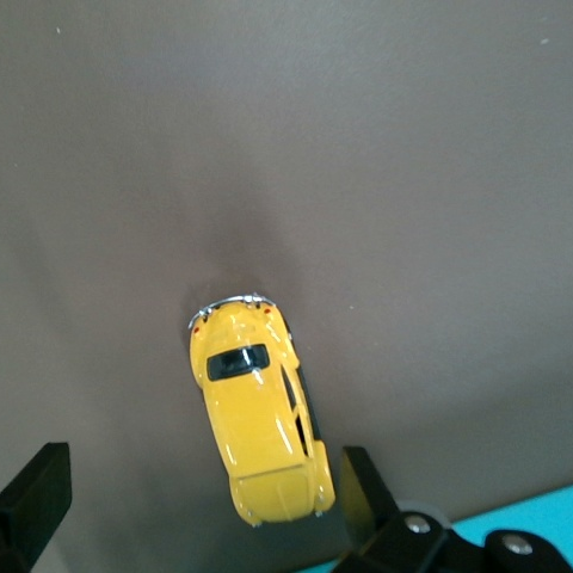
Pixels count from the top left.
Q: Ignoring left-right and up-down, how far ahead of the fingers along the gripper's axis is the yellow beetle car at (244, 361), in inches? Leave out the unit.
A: 1.3
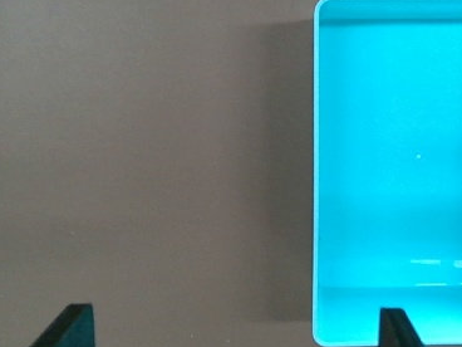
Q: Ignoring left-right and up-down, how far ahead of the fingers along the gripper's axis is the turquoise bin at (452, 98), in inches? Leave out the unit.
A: 14.1
